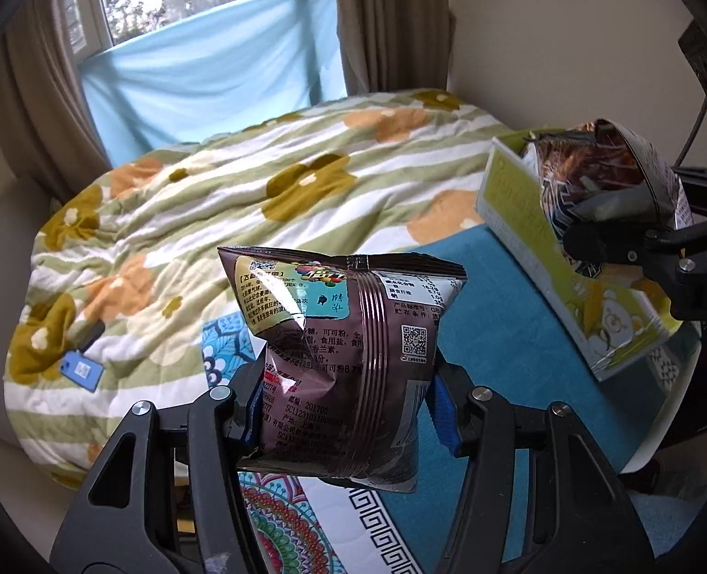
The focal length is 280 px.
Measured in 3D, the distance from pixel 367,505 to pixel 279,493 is 0.087 meters.
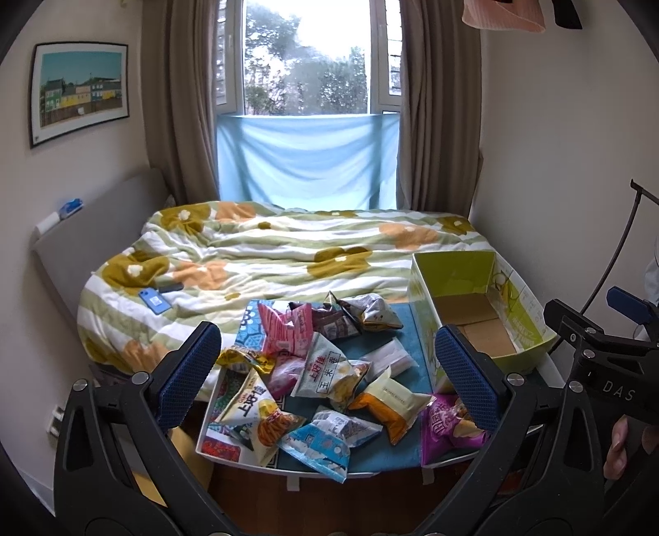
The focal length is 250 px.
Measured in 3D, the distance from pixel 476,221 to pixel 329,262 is 1.073 meters.
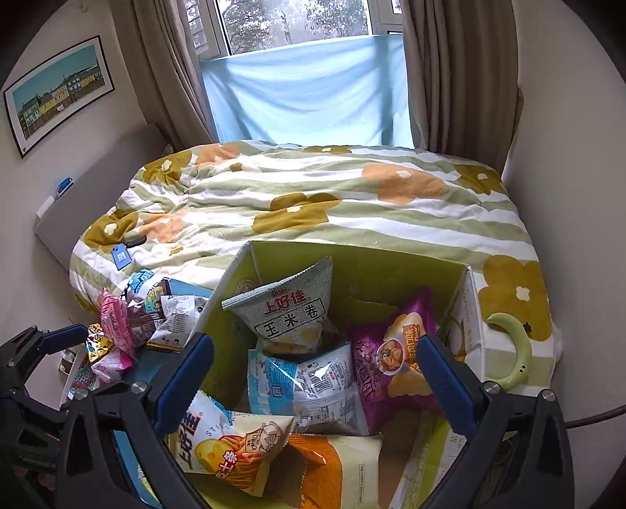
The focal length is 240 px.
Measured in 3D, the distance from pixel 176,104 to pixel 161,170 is 0.488 meters.
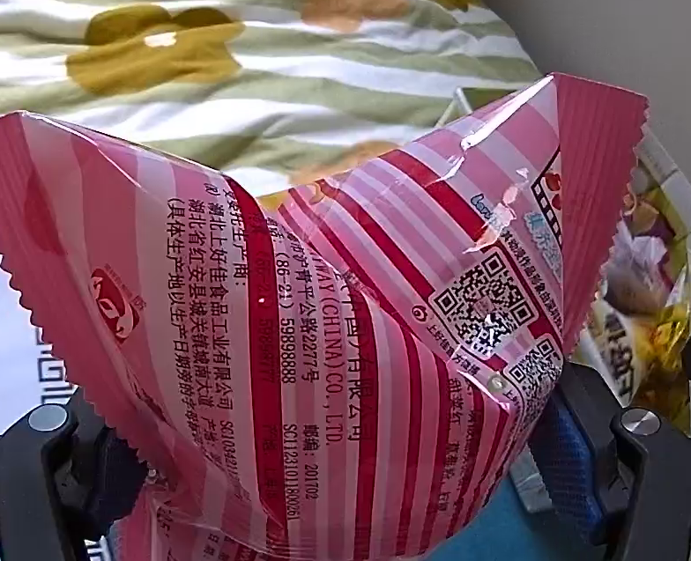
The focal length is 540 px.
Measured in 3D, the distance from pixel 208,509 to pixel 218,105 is 0.703 meters.
